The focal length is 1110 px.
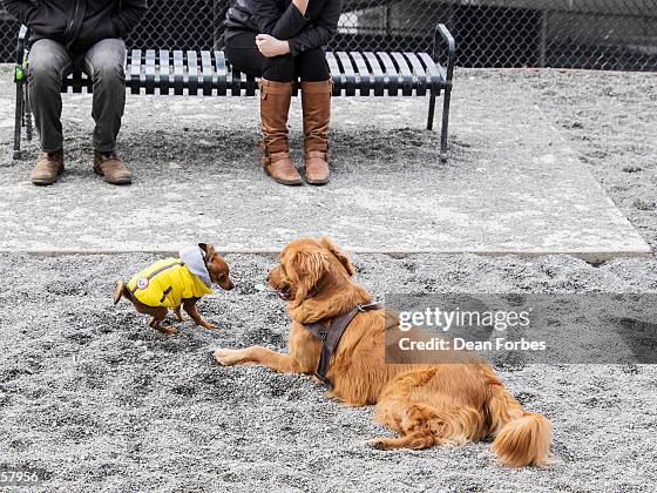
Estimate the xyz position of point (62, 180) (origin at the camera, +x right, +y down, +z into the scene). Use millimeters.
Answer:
(-1455, -363, 6056)

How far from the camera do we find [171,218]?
5553mm

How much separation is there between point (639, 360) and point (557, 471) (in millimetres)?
1035

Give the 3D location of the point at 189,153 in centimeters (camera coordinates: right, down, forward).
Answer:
(-83, -56, 661)

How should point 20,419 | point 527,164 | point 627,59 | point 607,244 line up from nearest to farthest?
point 20,419 → point 607,244 → point 527,164 → point 627,59

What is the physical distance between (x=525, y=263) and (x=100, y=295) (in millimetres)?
1965

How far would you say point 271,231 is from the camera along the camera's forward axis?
5451mm

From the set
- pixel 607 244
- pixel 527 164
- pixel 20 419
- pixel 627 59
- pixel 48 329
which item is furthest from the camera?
pixel 627 59

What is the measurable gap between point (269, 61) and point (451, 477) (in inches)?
129

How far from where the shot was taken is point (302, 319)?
3.89 meters

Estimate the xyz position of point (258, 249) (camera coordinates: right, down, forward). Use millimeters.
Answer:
(-328, 14, 5209)

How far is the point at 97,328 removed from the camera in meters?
4.41

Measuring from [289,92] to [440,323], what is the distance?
2.07 meters

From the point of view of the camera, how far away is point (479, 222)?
5.69 m

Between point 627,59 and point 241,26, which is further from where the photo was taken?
point 627,59

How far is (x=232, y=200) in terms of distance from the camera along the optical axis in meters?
5.87

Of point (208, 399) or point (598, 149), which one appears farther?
point (598, 149)

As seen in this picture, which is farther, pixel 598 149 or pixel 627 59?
pixel 627 59

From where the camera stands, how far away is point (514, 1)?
860cm

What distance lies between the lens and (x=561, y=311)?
4.76 m

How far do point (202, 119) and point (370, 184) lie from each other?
1615 mm

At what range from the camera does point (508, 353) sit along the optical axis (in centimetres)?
439

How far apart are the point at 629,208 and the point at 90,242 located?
9.50ft
